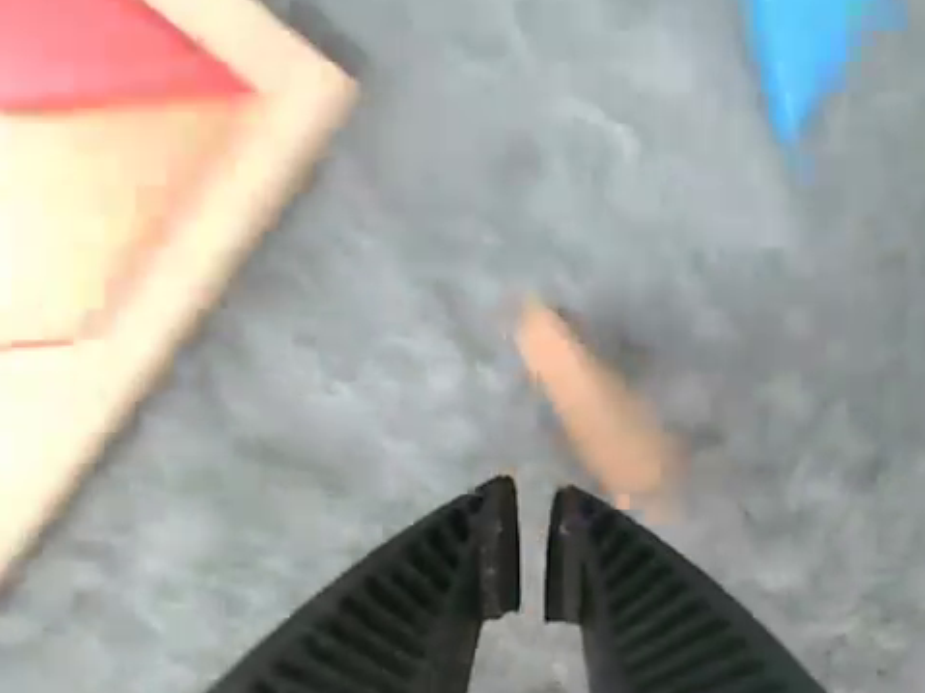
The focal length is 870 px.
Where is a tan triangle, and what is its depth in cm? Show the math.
Position in the image: (62, 195)
Opposite edges: (90, 110), (104, 310)
Size in pixels = √((104 - 90)² + (310 - 110)²) = 200 px
True size ≈ 3.0 cm
Distance = focal length · true size / size in pixels = 870 · 3.0 / 200 = 13.1 cm
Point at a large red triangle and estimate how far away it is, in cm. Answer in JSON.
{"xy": [47, 33], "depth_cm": 12.4}
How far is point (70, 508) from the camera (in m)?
0.154
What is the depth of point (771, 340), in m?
0.165
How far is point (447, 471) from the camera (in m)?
0.163
